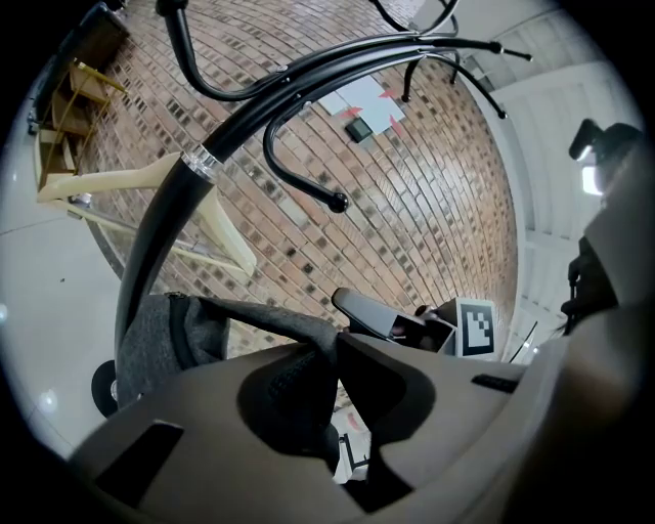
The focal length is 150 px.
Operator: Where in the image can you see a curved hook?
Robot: <308, 185>
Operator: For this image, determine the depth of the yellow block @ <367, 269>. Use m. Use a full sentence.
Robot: I can't tell, because I don't see any yellow block.
